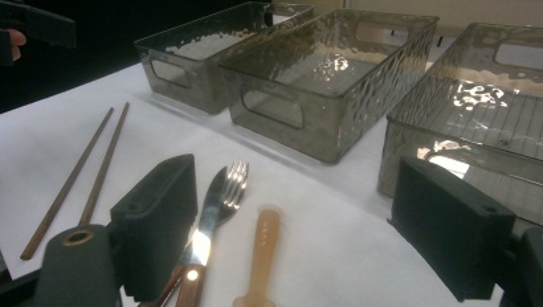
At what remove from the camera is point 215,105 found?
1.226 feet

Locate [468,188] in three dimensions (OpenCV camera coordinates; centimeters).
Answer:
(4.8, 0.9, 7.1)

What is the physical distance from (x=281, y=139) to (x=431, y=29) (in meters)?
0.244

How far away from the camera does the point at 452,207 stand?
6.8 cm

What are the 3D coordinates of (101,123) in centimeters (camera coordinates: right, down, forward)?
(-23.3, -4.1, 38.9)

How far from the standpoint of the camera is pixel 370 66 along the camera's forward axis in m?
0.450

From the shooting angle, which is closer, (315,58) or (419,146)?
(419,146)

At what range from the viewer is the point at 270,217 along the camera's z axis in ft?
0.745

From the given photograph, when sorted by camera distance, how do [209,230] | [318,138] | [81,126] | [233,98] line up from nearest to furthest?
[209,230] < [318,138] < [233,98] < [81,126]

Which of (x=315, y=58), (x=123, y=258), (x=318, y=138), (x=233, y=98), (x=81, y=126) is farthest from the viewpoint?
(x=315, y=58)

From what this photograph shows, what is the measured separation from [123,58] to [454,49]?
2.084 ft

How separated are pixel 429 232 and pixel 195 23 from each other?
0.501 meters

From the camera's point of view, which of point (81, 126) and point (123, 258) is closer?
point (123, 258)

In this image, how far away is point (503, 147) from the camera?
0.283m

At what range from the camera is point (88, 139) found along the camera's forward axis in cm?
36.3

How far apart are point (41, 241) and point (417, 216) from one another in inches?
11.67

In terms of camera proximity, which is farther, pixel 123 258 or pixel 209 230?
pixel 209 230

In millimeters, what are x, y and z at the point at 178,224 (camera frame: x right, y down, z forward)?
(-28, 21, 85)

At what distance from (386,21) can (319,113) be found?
0.268 meters

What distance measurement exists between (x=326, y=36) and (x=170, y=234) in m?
0.453

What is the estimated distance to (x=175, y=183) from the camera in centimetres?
8.2

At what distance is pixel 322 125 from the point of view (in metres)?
0.261

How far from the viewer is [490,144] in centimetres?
28.8
